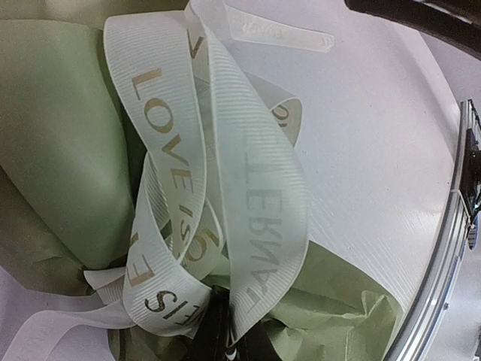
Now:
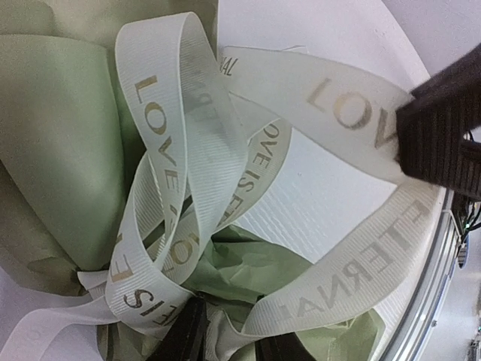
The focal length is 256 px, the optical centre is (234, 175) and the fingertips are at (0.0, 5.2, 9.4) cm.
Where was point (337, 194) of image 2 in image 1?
[343, 172]
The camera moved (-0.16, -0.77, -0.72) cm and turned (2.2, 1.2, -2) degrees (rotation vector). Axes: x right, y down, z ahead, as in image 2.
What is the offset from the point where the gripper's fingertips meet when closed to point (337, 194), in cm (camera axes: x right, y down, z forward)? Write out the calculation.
Match in image 1: (343, 172)
Lens distortion: small
With the camera's turn undone = (343, 172) rotated by (-2.2, -1.2, 2) degrees = (337, 185)
Disparity in y = 185 - 194 = -9 px, too small to triangulate
Depth: about 21.6 cm
Right of the camera: about 9.2 cm
Down from the camera: about 1.7 cm
From the fingertips = (right, down, depth) - fingertips = (9.2, 1.7, 21.6) - (0.0, 5.2, 9.4) = (9.2, -3.5, 12.2) cm
Between the fingers? no
